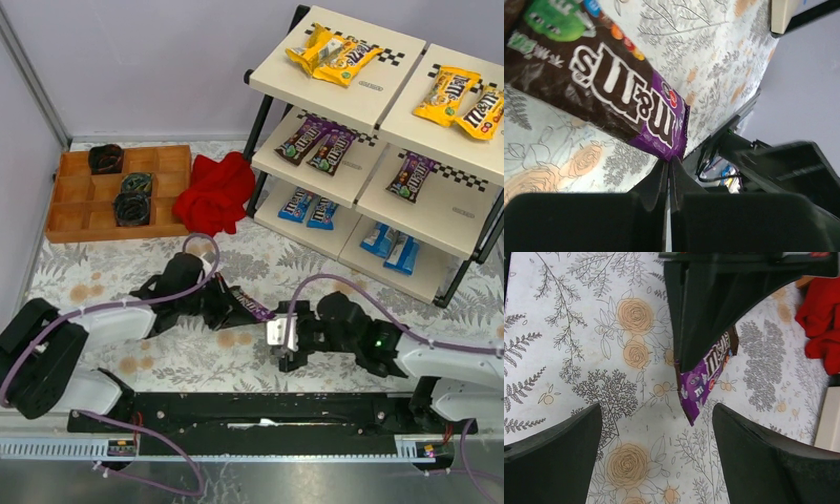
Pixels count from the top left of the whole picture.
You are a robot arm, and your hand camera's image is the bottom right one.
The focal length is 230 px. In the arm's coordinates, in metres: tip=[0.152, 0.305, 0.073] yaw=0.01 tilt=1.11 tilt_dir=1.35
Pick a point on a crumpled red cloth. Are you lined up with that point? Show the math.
Crumpled red cloth: at (837, 330)
Going straight down, the gripper lands at: (626, 413)
Gap right in the image: about 0.298 m
Gap up in the image: about 0.118 m
Image right, in the arm's axes = (cos(yaw), sin(yaw)) = (cos(0.01), sin(0.01)) = (1.000, 0.010)
Image up, in the arm's axes = (-sin(yaw), cos(yaw)) = (-0.010, 1.000)
Move = gap right * image right + gap up * image up = 0.298 * (1.000, 0.010) + 0.118 * (-0.010, 1.000) = (0.297, 0.121) m
Goal = tip + move = (0.152, 0.305) + (0.297, 0.121) = (0.449, 0.426) m
Length of the move = sqrt(0.297^2 + 0.121^2) = 0.321 m
Lined up (within 0.02 m)? 0.321 >= 0.02, so no
